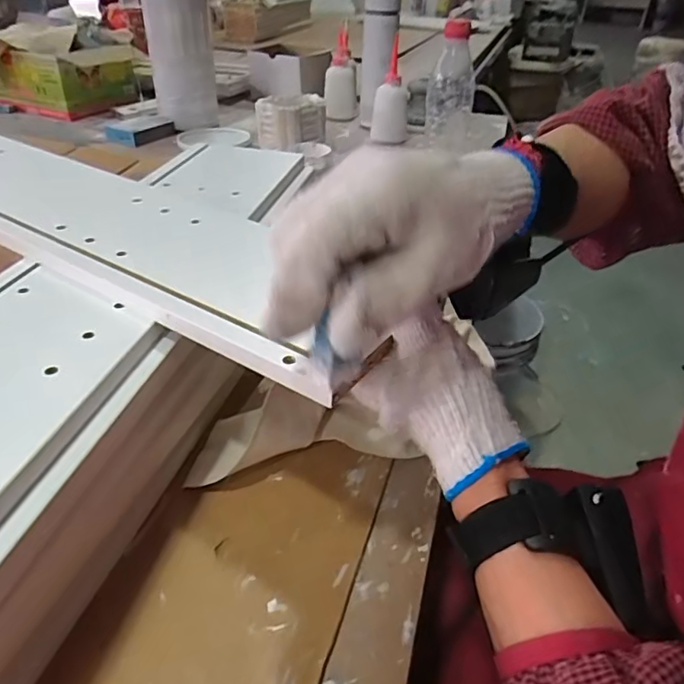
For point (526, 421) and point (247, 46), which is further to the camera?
point (247, 46)

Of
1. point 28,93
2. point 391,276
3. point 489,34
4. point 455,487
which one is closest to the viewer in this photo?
point 391,276

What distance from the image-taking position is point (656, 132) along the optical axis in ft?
1.025

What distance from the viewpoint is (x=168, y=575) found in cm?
30.2

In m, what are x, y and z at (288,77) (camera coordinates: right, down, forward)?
(-0.113, -0.559, 1.158)

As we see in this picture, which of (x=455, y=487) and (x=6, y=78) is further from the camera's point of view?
(x=6, y=78)

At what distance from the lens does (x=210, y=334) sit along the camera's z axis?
0.286 metres

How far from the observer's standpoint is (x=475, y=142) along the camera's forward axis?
109.6 cm

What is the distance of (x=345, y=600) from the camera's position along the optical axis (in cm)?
29.7

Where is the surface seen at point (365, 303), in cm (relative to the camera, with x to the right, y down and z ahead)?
(1.0, -1.5, 21.8)

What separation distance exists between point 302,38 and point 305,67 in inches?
47.16

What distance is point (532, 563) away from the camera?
0.241 meters

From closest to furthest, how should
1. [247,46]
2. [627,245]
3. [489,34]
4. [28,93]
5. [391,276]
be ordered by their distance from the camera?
1. [391,276]
2. [627,245]
3. [28,93]
4. [247,46]
5. [489,34]

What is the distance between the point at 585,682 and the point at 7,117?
1.210m

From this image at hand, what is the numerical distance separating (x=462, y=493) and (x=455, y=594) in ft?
0.534

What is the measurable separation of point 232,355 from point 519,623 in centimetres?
18.0

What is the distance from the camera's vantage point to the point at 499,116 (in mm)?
1120

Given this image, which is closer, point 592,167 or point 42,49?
point 592,167

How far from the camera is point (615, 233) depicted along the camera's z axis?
354mm

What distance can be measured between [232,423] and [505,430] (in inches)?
7.77

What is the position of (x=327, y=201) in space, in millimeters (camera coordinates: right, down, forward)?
(-6, -55, 214)

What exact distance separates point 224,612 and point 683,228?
0.348 meters

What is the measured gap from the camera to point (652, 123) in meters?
0.314
